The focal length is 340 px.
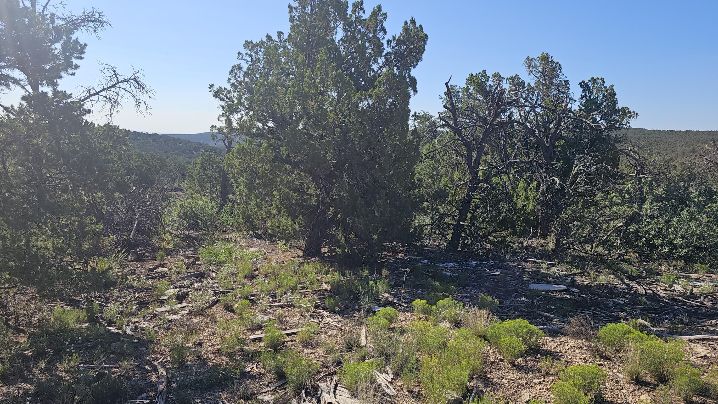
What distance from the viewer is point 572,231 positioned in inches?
424

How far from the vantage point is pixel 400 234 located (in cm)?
958

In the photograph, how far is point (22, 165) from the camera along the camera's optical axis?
17.4 feet

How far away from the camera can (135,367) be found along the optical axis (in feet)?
16.4

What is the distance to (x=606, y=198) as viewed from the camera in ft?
35.8

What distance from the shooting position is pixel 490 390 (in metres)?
4.12

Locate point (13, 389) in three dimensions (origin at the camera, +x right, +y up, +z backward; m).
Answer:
(-4.28, -2.32, -4.25)

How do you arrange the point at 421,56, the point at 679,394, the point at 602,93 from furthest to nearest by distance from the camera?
the point at 602,93, the point at 421,56, the point at 679,394

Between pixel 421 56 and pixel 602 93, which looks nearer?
pixel 421 56

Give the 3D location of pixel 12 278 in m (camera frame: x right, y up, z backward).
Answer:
(-5.12, -1.14, -5.07)

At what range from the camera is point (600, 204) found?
1078cm

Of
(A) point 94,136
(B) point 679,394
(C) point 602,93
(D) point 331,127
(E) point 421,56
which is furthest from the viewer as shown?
(C) point 602,93

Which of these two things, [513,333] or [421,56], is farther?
[421,56]

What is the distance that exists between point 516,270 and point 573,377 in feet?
19.8

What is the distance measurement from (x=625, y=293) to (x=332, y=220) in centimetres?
739

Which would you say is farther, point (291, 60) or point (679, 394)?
point (291, 60)

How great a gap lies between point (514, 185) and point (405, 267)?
4584 millimetres

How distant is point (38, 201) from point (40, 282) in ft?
4.06

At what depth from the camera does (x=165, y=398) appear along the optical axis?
14.0 ft

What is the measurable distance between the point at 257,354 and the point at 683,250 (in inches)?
460

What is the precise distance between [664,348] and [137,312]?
8571mm

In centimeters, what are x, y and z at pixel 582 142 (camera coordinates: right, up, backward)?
(858, 228, -1317)

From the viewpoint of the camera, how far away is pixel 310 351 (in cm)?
540
